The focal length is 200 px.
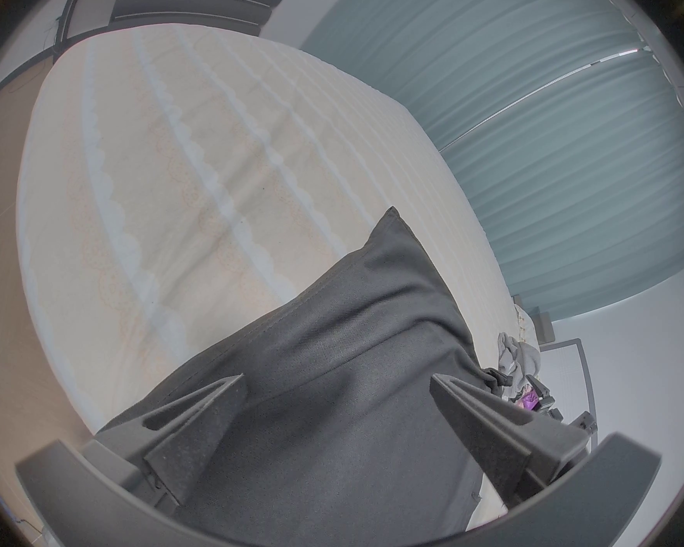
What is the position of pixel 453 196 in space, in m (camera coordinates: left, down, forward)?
(-0.434, -0.302, 0.703)

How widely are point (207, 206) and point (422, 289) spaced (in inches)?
10.02

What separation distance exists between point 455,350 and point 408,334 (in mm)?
125

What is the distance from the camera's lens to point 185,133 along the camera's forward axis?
126 millimetres

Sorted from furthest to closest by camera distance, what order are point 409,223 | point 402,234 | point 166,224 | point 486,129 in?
point 486,129 > point 409,223 > point 402,234 > point 166,224

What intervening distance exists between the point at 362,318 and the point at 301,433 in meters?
0.101

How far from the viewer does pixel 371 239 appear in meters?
0.224

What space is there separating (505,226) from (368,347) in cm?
162.1

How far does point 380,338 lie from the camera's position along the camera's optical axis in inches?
7.09

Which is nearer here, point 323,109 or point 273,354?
point 273,354

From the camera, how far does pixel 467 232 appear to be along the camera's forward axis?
639 mm

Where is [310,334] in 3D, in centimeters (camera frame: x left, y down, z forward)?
(2.1, 4.1, 13.2)

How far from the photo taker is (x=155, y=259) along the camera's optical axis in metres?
0.094

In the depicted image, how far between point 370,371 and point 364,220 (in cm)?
16.9

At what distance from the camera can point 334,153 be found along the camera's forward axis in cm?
25.2

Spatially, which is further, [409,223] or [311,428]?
[409,223]

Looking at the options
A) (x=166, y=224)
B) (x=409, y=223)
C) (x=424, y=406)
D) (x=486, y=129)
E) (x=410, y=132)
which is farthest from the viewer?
(x=486, y=129)

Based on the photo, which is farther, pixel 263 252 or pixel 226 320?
pixel 263 252

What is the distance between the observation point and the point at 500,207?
1.177m

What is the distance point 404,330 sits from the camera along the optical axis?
0.211m

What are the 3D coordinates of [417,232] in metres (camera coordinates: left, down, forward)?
(-0.129, -0.070, 0.329)

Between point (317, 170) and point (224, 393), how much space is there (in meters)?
0.225

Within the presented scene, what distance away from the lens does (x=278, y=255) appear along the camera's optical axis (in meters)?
0.153
